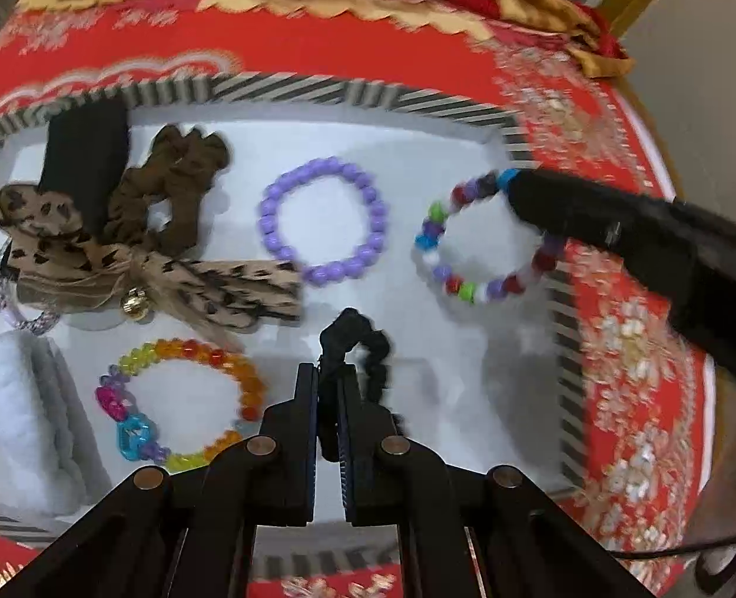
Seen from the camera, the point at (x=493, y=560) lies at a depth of 5.4 cm.
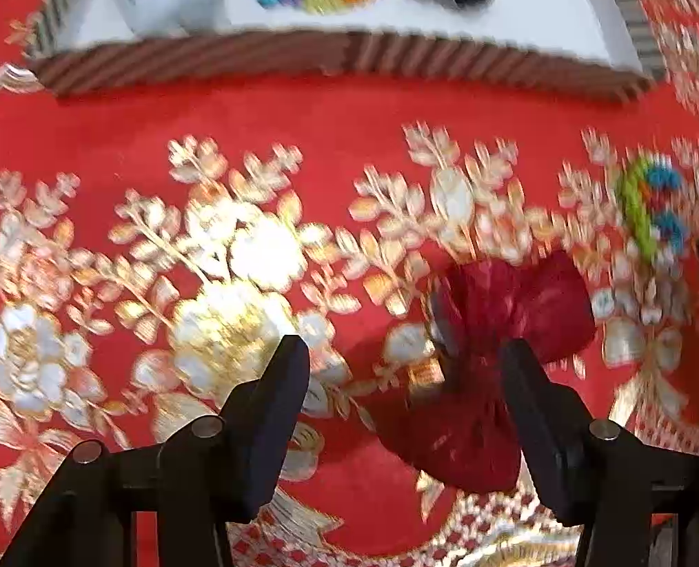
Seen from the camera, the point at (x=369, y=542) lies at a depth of 15.8 cm.
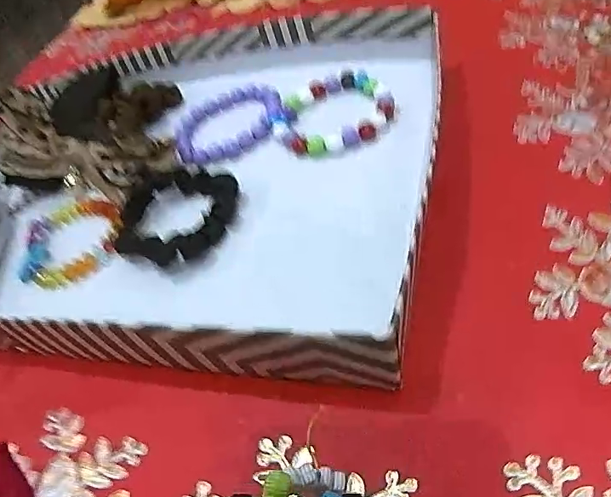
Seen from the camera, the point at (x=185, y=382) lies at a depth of 20.0 cm.
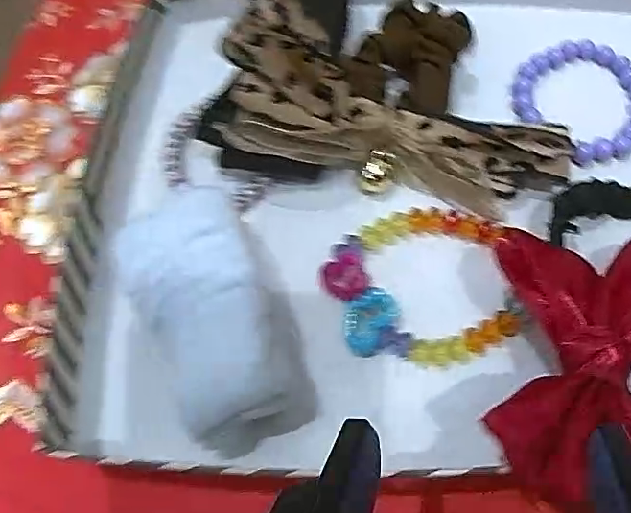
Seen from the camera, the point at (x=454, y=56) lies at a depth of 23.9 cm.
